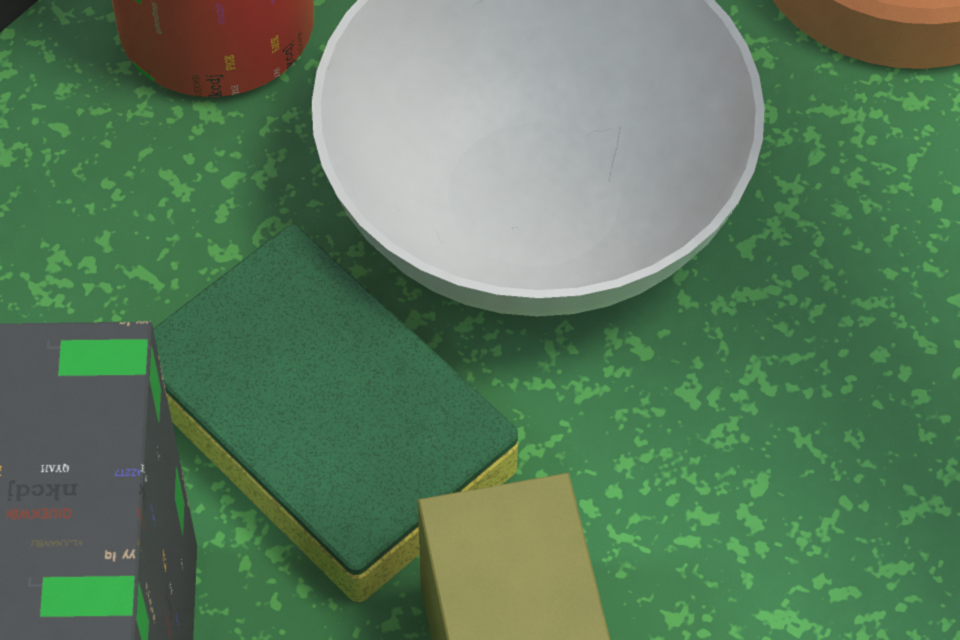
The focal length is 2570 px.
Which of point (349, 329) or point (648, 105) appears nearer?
point (349, 329)

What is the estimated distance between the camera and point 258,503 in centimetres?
85.7

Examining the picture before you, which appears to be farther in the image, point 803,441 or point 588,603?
point 803,441

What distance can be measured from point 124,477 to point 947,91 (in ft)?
1.278

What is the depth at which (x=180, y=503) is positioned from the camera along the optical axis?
80.2 cm

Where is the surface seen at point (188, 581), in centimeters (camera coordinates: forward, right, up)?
(82.4, -9.3, -8.4)

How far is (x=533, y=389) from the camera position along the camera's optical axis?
887mm

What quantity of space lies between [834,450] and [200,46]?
10.45 inches

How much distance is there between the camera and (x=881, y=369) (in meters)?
0.892

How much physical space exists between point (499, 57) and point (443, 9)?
0.029 meters

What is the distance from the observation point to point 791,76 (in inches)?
37.64

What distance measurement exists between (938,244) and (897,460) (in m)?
0.090

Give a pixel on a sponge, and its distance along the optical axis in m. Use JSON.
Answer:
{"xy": [326, 409], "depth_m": 0.851}

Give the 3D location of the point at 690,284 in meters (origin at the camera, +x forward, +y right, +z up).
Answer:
(0.909, 0.074, 0.013)

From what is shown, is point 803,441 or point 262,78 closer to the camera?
point 803,441

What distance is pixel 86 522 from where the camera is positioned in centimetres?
69.6

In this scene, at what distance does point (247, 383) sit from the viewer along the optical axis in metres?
0.856

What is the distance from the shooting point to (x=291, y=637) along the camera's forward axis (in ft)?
2.752
